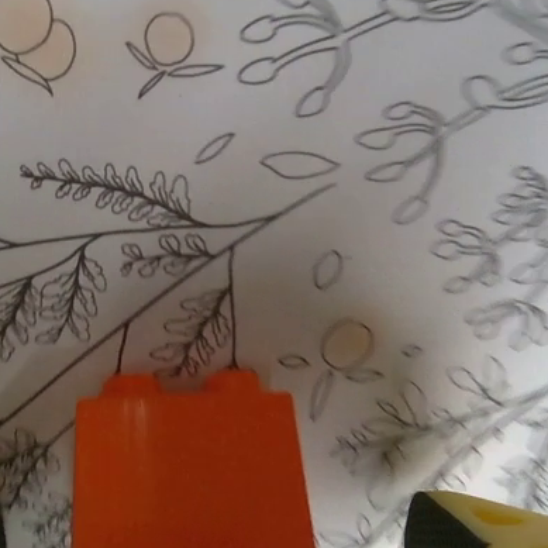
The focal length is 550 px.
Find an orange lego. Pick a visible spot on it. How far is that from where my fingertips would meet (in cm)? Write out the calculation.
Where the fingertips would meet: at (204, 518), depth ≈ 9.4 cm
Orange lego: at (192, 500), depth ≈ 7.2 cm
Ahead = object depth - fingertip depth = 7.2 - 9.4 = -2.2 cm
Right of the fingertips ≈ -0.2 cm
Down from the fingertips ≈ -1.0 cm
Distance = √(ahead² + right² + down²) = √((-2.2)² + (-0.2)² + (-1.0)²) = 2.4 cm
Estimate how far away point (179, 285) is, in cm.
8.6
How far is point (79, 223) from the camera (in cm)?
8.2
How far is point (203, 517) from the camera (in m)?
0.07
